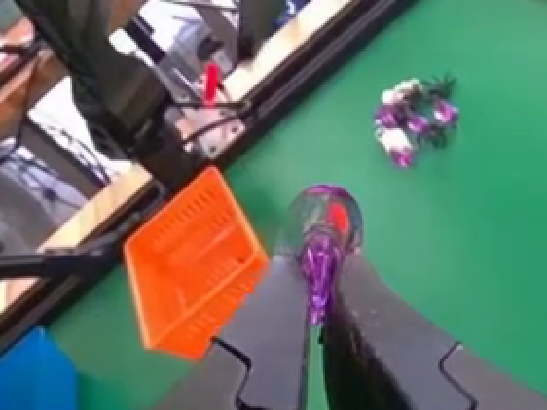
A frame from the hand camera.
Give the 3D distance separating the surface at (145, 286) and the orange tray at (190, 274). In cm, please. 6.3 cm
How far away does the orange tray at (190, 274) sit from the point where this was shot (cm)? 60.5 cm
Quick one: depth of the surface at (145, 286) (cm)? 55.0 cm
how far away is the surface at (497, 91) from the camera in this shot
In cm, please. 50.9 cm
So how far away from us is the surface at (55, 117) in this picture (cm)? 178.3 cm
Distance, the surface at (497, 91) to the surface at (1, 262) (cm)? 51.6 cm
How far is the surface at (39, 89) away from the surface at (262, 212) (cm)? 126.8 cm
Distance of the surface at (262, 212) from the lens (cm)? 61.0 cm
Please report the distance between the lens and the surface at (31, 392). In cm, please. 61.0 cm
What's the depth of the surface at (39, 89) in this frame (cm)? 168.4 cm
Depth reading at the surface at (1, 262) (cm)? 68.6 cm
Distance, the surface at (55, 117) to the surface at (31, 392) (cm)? 129.9 cm
